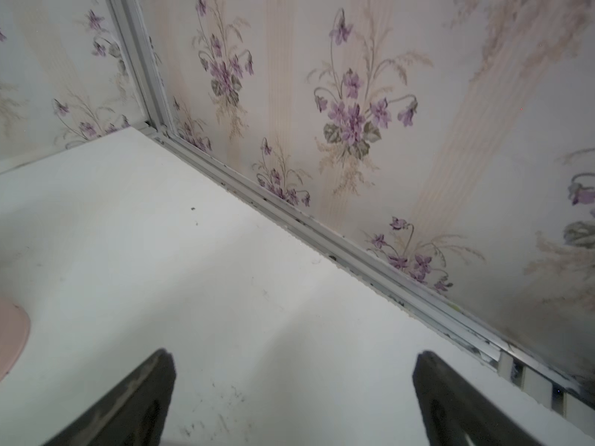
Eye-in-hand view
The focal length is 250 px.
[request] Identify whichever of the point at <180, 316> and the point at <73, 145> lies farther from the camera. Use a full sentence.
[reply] Between the point at <180, 316> and the point at <73, 145>, the object deeper in the scene is the point at <73, 145>.
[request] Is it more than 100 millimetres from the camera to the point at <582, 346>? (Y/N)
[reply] Y.
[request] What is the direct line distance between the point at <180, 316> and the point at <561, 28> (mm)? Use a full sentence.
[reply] As the crow flies, the point at <180, 316> to the point at <561, 28> is 341 millimetres.
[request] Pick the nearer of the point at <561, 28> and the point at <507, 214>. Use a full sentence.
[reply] Comparing how far the point at <561, 28> and the point at <507, 214> are from the camera, the nearer is the point at <561, 28>.
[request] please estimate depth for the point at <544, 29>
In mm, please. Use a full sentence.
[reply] The depth of the point at <544, 29> is 168 millimetres.
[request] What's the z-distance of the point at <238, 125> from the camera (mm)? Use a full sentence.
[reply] The range from the camera to the point at <238, 125> is 393 millimetres.
